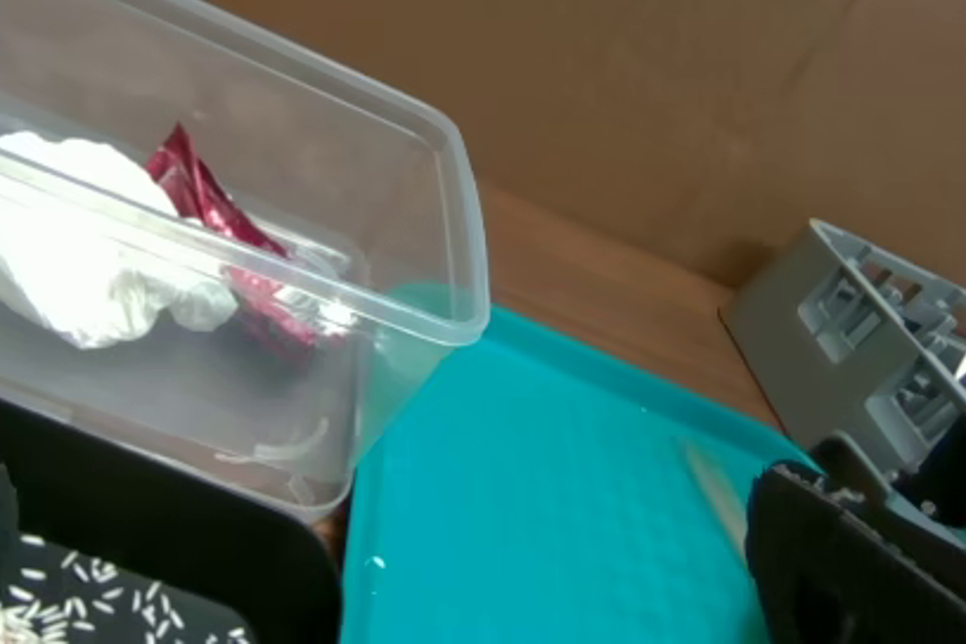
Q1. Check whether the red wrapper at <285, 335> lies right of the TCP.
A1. No.

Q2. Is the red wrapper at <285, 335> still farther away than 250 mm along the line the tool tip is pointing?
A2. No.

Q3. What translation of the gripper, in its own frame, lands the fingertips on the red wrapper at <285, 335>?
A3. 33 mm to the left; 72 mm down; 139 mm forward.

